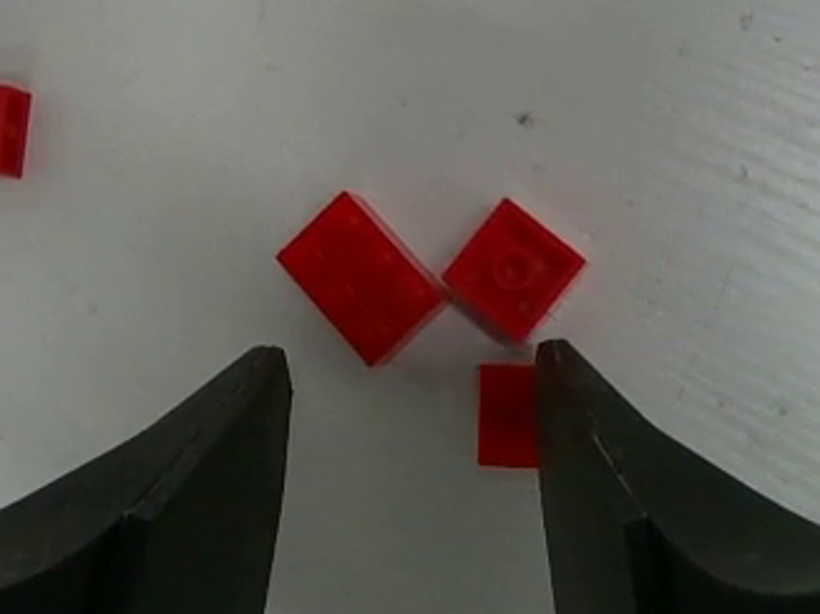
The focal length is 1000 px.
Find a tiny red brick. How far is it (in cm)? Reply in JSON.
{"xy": [365, 280], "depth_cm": 16.0}
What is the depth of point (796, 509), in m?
0.149
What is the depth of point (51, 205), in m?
0.177
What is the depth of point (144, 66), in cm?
17.5
